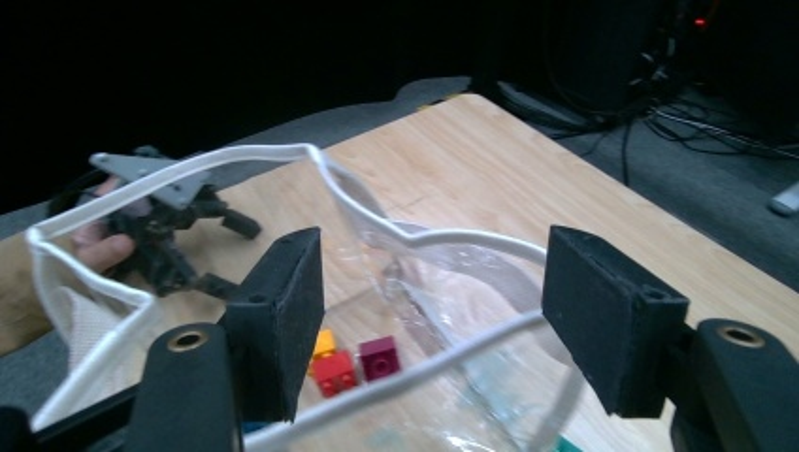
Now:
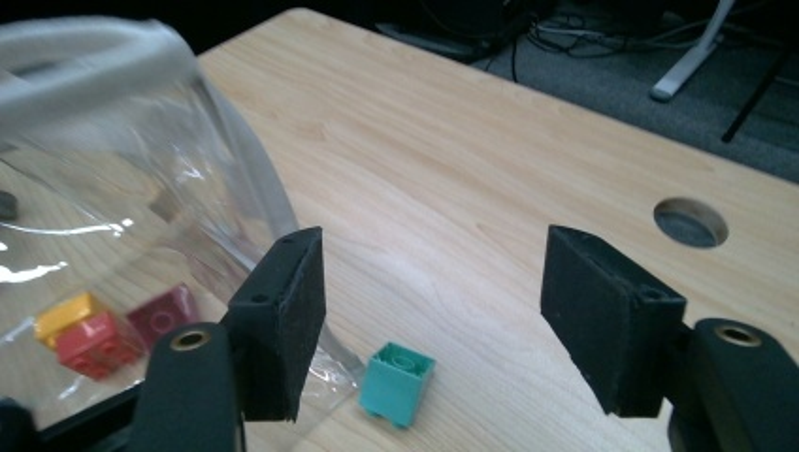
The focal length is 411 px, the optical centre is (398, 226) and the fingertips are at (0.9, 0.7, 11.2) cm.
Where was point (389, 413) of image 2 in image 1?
out of view
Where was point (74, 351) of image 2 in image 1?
[323, 377]
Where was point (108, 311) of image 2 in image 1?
[345, 350]
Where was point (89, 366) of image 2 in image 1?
[330, 391]
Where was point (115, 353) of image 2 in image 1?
[347, 385]
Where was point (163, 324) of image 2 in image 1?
[380, 369]
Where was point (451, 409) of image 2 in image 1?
out of view
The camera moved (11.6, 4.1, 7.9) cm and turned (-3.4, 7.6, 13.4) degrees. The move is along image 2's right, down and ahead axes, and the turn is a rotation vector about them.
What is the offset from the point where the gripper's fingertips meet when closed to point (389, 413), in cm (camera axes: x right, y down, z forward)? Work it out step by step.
In image 1: out of view, so can't triangulate
Depth by eye ≈ 22.0 cm
Right of the camera = (x − centre x) × depth / focal length = (389 − 398) × 22.0 / 411 = -0.5 cm
Down from the camera = (y − centre y) × depth / focal length = (413 − 226) × 22.0 / 411 = 10.0 cm
Offset = (right, down, depth) − fingertips = (-0.5, 10.0, 22.0) − (0.9, 0.7, 11.2) = (-1.4, 9.3, 10.8) cm
Between the fingers? no
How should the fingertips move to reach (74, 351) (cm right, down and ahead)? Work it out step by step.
In image 1: (323, 377)
Lens distortion: small
With the camera's turn undone = (323, 377) rotated by (3.4, -7.6, -13.4) degrees = (303, 373)
Disparity in x = 303 − 74 = 229 px
Pixels from centre = 303 − 398 = -95 px
Depth = (focal length × move right − pixels from centre × move ahead) / disparity = (411 × 11.6 − (-95) × 7.9) / 229 = (4767.6 − (-750.5)) / 229 = 5518.1 / 229 = 24.1 cm
Right of the camera ≈ -19.2 cm
Down from the camera ≈ 7.4 cm
Offset = (right, down, depth) − fingertips = (-19.2, 7.4, 24.1) − (0.9, 0.7, 11.2) = (-20.1, 6.7, 12.9) cm
Between the fingers? no
